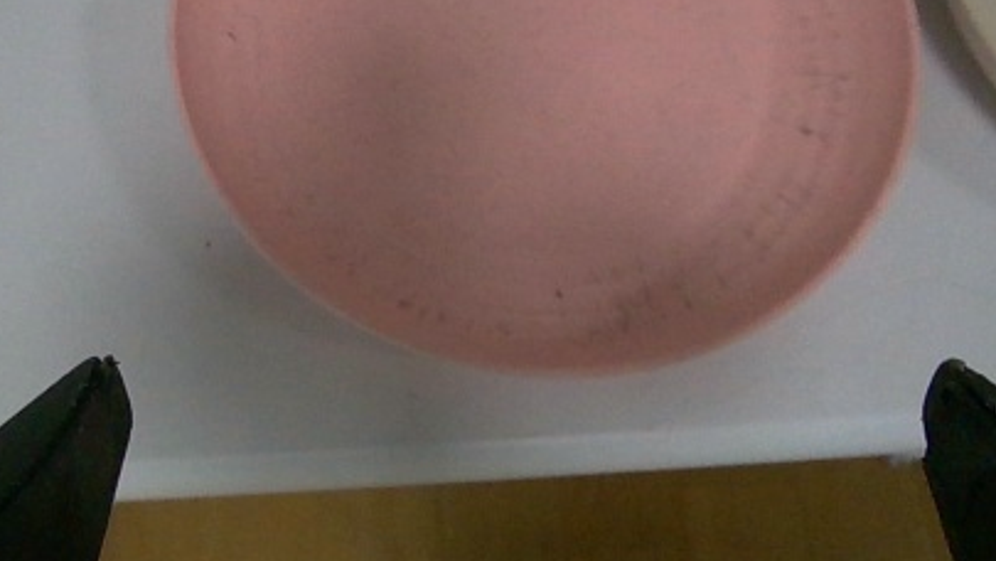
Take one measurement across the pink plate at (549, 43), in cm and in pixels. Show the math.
Real size ≈ 22.3 cm
Edges: (173, 47), (913, 47)
Size in pixels = 913 − 173 = 740 px
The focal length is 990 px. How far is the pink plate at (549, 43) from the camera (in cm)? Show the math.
Depth = focal length × real size / size in pixels = 990 × 22.3 / 740 = 29.8 cm
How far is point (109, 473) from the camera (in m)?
0.097
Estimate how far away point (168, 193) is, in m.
0.308
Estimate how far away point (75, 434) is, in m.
0.087
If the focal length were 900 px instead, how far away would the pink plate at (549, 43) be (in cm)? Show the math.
Depth = focal length × real size / size in pixels = 900 × 22.3 / 740 = 27.1 cm
